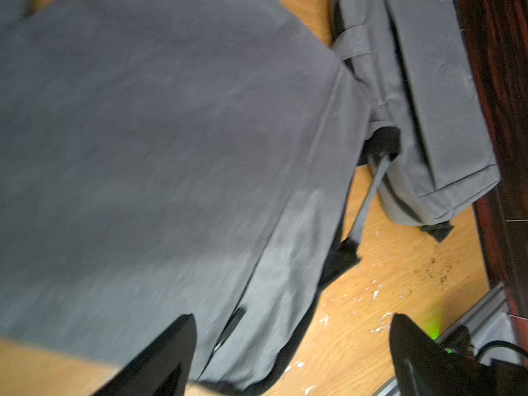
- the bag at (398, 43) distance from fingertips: 40.4cm.
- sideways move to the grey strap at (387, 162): Right by 13.5cm.
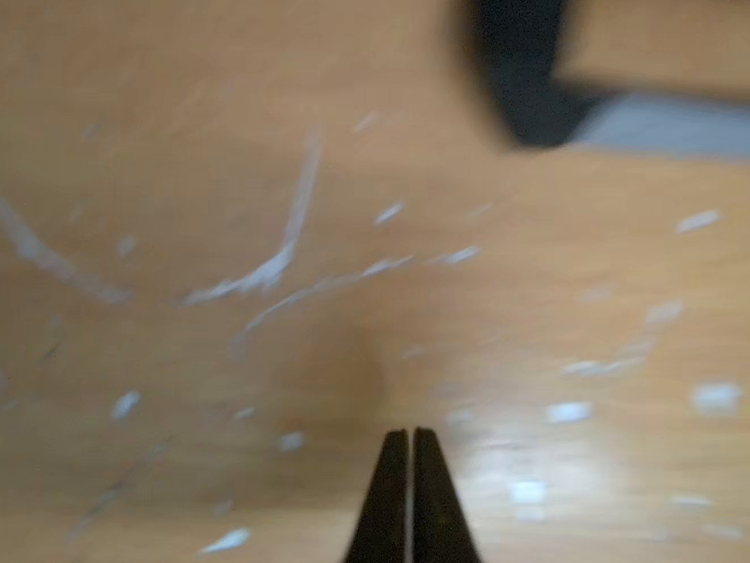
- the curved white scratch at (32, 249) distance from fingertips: 10.6cm.
